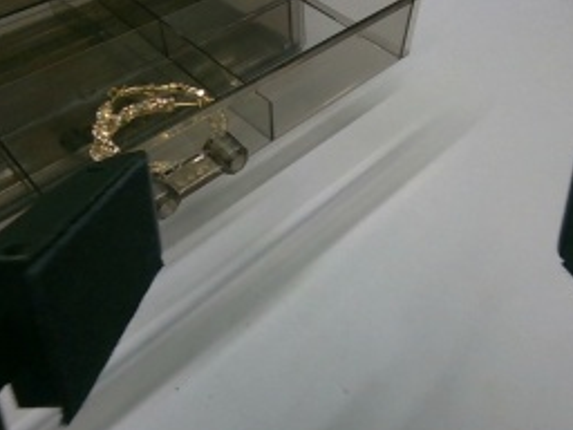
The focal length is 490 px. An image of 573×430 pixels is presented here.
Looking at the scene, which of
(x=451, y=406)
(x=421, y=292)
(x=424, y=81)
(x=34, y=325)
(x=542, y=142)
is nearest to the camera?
(x=34, y=325)

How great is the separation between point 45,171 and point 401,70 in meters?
0.177

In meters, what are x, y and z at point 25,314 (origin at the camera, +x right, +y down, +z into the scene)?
(-0.034, 0.013, 0.067)

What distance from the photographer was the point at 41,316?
0.067 metres

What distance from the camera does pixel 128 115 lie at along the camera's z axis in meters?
0.186

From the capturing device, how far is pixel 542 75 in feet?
0.804

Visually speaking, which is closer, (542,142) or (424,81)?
(542,142)

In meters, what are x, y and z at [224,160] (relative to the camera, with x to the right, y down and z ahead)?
(-0.018, -0.017, 0.149)

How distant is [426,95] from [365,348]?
13.9cm

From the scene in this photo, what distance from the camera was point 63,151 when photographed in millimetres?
201

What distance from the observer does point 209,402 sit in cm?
15.2

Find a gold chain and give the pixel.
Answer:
(104,126)

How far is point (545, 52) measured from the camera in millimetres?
259

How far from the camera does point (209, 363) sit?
0.524ft

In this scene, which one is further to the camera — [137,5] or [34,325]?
[137,5]

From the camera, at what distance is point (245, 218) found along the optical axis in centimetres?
19.7

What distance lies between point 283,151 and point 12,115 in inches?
4.12

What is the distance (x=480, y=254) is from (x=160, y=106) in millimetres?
134
